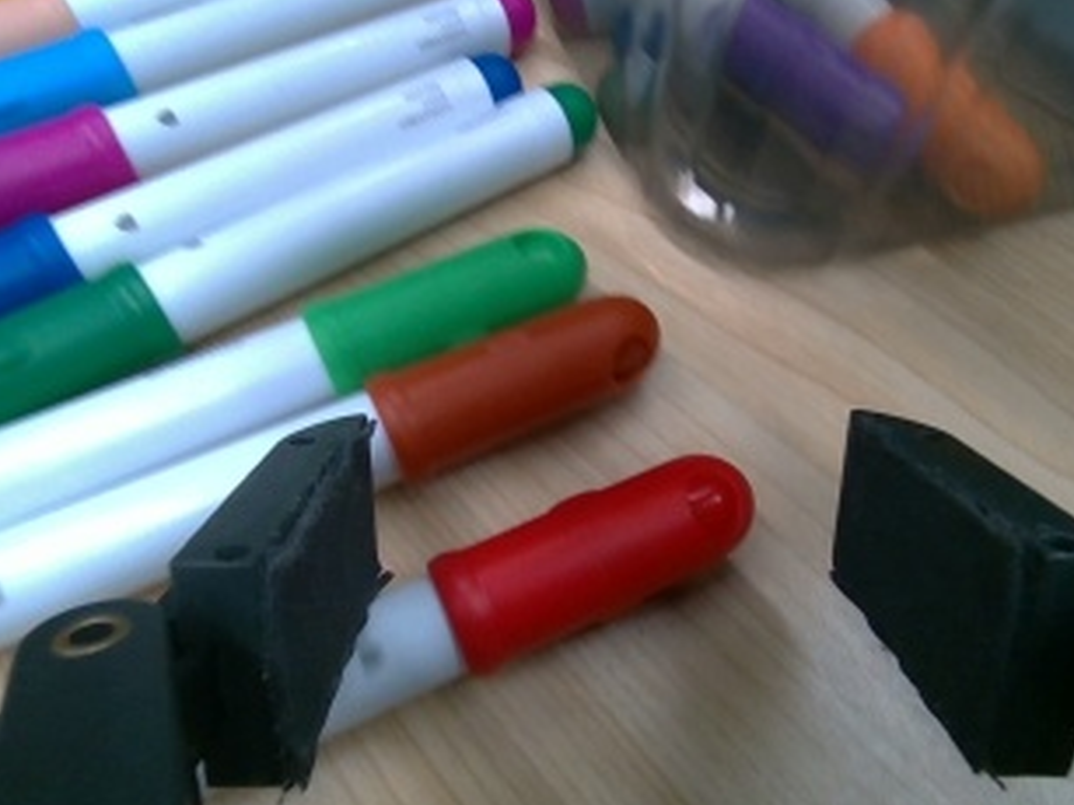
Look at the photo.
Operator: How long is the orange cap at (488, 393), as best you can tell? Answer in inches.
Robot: 1.8
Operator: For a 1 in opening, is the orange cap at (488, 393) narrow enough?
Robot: Yes.
